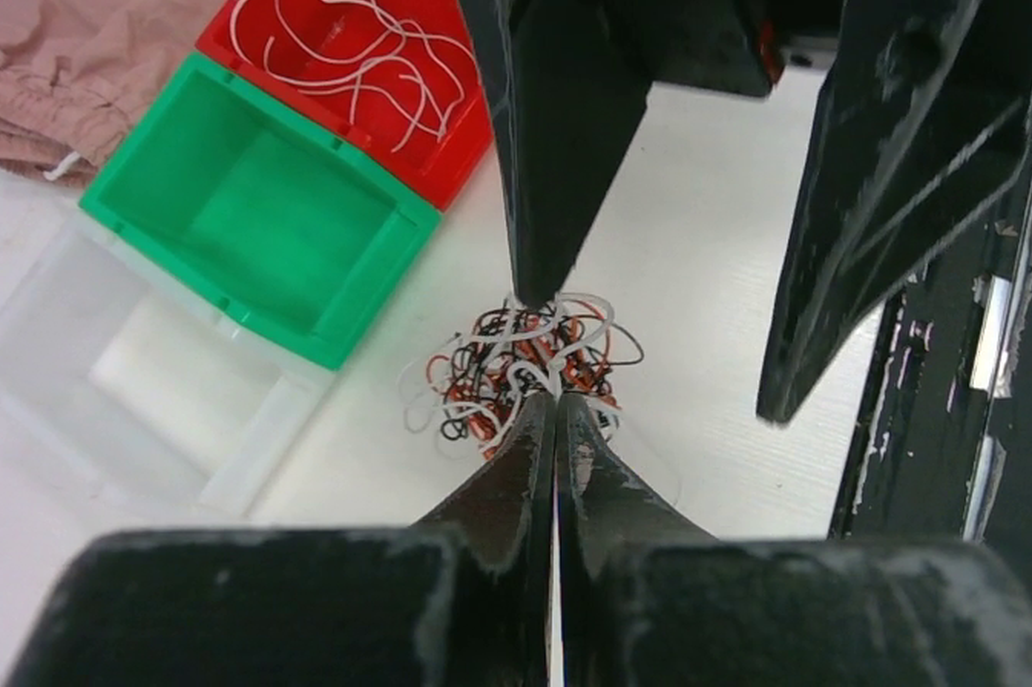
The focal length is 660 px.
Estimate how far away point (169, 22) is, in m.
0.452
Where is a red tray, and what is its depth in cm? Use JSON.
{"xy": [336, 28], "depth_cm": 48.4}
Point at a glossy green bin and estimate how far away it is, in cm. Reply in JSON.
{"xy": [250, 203], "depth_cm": 47.0}
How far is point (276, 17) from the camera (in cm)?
44.1
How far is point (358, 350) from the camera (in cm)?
44.3
